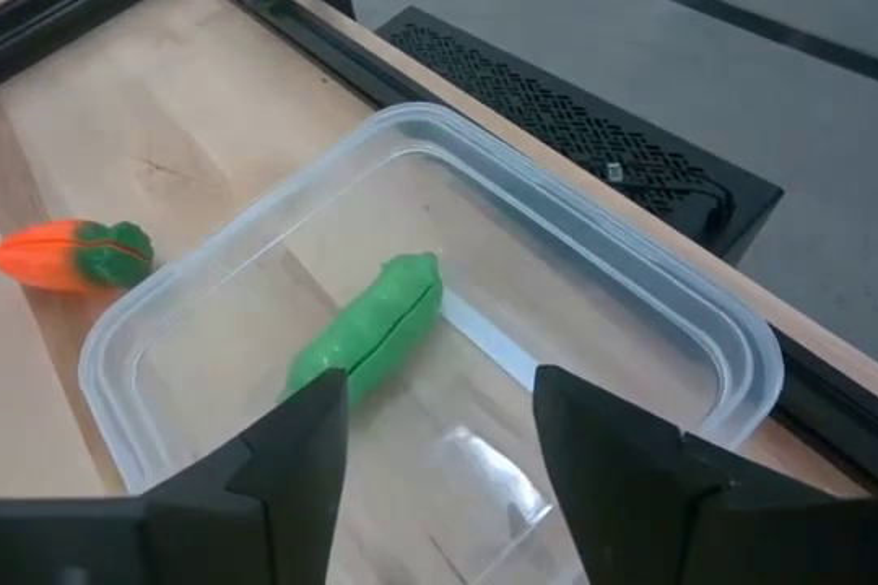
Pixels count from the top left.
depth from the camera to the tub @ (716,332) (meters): 0.155
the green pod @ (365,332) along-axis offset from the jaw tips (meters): 0.098
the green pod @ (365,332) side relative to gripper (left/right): left
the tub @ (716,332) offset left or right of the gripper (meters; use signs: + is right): 0.085
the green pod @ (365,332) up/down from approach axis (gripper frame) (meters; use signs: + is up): -0.033
